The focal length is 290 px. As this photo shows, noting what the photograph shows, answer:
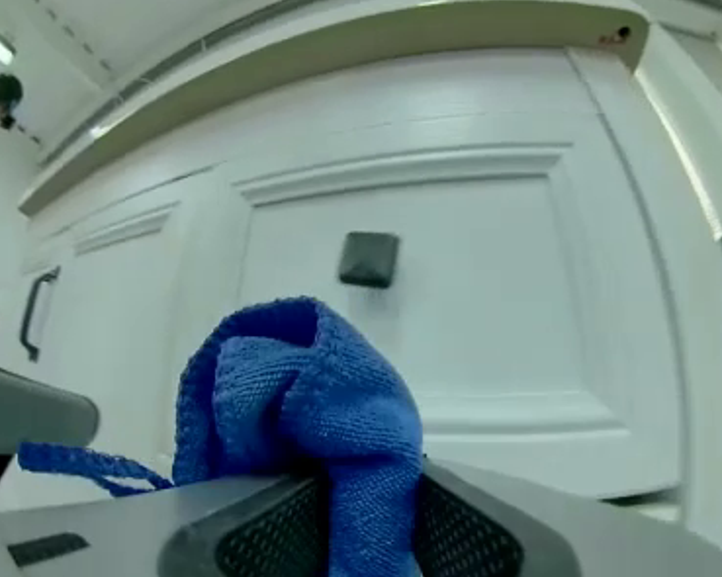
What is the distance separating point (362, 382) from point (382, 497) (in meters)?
0.037

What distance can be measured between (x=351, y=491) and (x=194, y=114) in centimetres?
37.7

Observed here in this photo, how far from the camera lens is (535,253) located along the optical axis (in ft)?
0.460

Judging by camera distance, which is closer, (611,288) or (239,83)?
(611,288)

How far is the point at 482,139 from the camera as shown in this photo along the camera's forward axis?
6.55 inches

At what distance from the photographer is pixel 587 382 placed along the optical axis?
0.362 ft

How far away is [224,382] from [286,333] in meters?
0.025

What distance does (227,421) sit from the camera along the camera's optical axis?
75 mm

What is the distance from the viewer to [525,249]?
14.3 cm

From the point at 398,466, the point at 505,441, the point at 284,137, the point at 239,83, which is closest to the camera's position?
the point at 398,466

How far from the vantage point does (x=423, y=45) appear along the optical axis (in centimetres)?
21.4

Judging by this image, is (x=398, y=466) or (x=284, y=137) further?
(x=284, y=137)

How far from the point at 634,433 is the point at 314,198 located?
8.71 inches

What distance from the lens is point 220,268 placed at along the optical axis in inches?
7.54

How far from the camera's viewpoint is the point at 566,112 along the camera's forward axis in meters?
0.160

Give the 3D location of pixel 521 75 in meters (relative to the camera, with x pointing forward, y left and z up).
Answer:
(0.183, -0.119, 0.165)

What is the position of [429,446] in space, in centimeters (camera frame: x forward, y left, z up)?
(11.9, -3.0, -7.0)

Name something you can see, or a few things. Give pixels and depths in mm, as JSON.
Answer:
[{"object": "cloth", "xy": [319, 444], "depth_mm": 77}]
